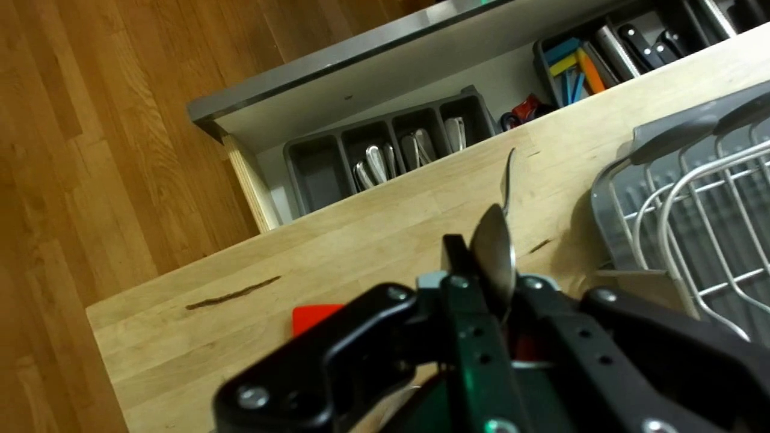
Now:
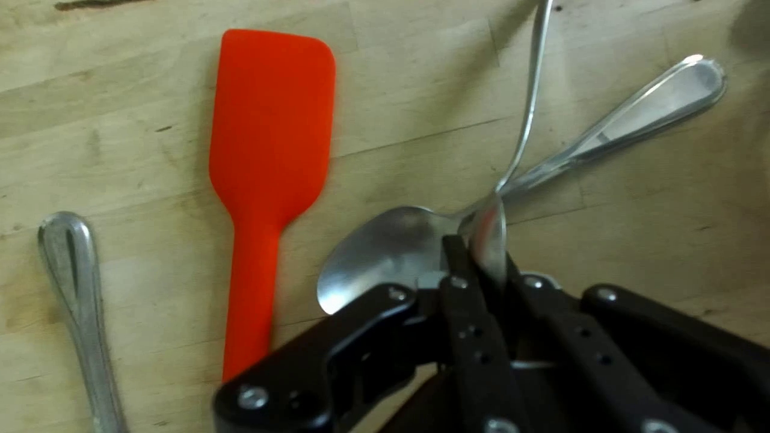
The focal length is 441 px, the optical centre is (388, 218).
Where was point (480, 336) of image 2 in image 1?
on the gripper
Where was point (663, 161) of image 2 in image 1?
hidden
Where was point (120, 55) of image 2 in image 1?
[231, 330]
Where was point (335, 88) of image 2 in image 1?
hidden
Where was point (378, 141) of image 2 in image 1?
hidden
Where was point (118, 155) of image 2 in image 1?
hidden
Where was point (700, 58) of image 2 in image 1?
hidden
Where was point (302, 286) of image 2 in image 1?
out of view
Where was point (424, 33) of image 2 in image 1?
hidden
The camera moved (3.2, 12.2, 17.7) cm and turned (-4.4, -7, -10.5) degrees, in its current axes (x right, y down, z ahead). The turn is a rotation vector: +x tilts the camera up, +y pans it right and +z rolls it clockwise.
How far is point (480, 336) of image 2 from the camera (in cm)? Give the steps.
In image 1: it moves with the camera, so can't triangulate
Estimated depth ≈ 9.6 cm
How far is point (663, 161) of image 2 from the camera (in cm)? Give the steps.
In image 1: hidden, so can't triangulate
Estimated depth ≈ 19.0 cm
